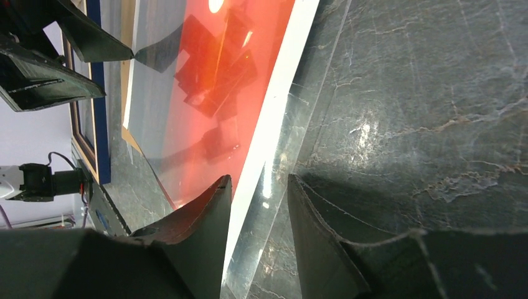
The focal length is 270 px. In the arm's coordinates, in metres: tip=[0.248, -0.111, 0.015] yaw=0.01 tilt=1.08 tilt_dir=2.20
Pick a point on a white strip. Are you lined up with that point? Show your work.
White strip: at (253, 168)
Going straight down, the gripper lands at: (279, 178)
Error right in the image ≈ -0.020 m
Error up in the image ≈ 0.004 m
Image right, in the arm's axes = (cos(yaw), sin(yaw)) = (cos(0.01), sin(0.01)) = (1.000, 0.010)
Image up, in the arm's axes = (-sin(yaw), cos(yaw)) = (-0.010, 1.000)
Move = error right × image right + error up × image up = -0.020 × (1.000, 0.010) + 0.004 × (-0.010, 1.000) = (-0.020, 0.004) m
Target = tip + move = (0.248, -0.111) + (-0.020, 0.004) = (0.228, -0.107) m
Length of the move = √((-0.020)² + 0.004²) = 0.02040 m
Lined up (within 0.02 m)? 0.02040 ≥ 0.02, so no
